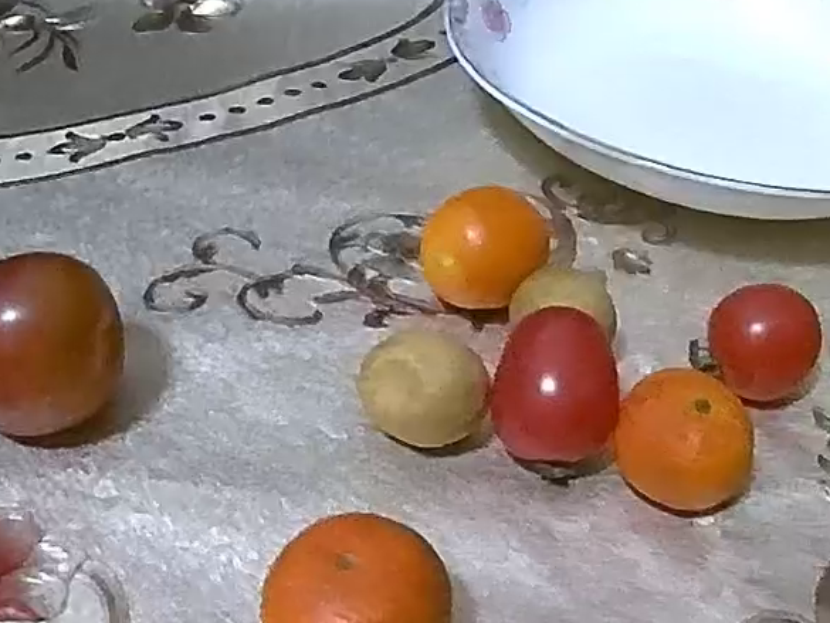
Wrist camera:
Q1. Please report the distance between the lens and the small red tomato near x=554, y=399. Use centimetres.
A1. I'd say 21.5 cm.

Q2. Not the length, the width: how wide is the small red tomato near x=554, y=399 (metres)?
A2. 0.027 m wide.

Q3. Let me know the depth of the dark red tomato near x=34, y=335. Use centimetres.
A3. That's 21.8 cm.

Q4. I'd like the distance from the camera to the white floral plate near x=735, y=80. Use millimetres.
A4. It's about 335 mm away.

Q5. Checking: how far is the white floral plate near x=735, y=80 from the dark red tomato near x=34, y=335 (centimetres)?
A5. Estimated: 26.2 cm.

